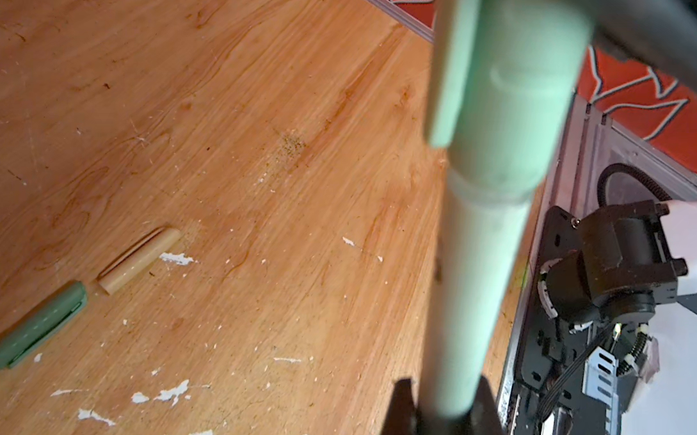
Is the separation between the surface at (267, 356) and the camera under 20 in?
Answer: Yes
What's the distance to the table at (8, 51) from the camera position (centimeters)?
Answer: About 40.6 cm
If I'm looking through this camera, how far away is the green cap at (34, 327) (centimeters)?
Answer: About 32.9 cm
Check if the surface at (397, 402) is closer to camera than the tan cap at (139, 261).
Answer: Yes
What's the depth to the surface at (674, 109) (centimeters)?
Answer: About 53.5 cm
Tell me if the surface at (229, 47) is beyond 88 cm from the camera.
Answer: No
